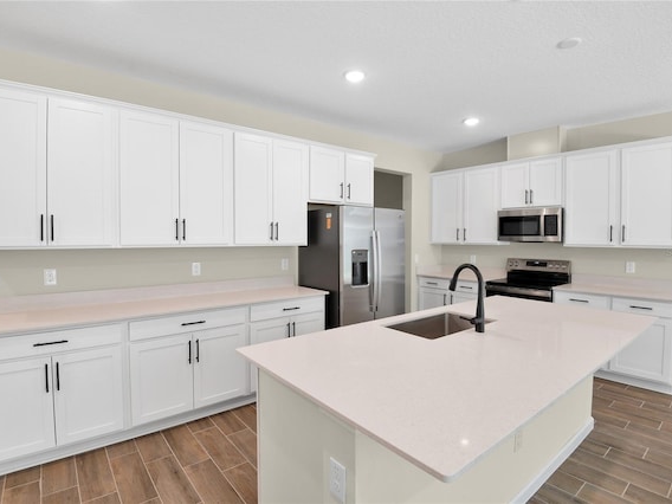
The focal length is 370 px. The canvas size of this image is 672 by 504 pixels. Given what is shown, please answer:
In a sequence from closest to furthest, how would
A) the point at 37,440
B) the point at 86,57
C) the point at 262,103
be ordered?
the point at 37,440
the point at 86,57
the point at 262,103

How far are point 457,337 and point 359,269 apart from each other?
6.48 feet

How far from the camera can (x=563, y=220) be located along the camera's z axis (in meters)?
4.14

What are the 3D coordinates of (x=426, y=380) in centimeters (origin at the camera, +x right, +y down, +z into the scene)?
(33, 47, 136)

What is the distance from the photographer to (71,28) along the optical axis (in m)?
2.30

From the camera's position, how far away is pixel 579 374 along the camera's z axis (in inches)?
56.2

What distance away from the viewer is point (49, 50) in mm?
2563

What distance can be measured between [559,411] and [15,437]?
3.28 metres

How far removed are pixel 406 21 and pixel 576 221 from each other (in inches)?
119

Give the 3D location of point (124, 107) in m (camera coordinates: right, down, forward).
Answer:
(-1.55, -1.06, 2.69)

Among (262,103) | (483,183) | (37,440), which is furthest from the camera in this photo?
(483,183)

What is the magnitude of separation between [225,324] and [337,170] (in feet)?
6.45

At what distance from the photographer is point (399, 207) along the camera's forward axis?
21.3ft

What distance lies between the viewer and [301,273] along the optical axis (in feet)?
13.4

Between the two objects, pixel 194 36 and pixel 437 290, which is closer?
pixel 194 36

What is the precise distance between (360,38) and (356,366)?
2067mm

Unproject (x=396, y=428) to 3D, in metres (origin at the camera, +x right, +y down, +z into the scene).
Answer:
(0.17, 0.49, 1.02)

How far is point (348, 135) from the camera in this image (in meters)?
4.49

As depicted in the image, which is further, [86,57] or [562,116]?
[562,116]

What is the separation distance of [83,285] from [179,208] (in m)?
0.93

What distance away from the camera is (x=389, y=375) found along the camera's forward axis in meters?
1.41

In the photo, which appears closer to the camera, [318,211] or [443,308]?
[443,308]

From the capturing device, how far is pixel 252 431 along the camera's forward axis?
2744mm
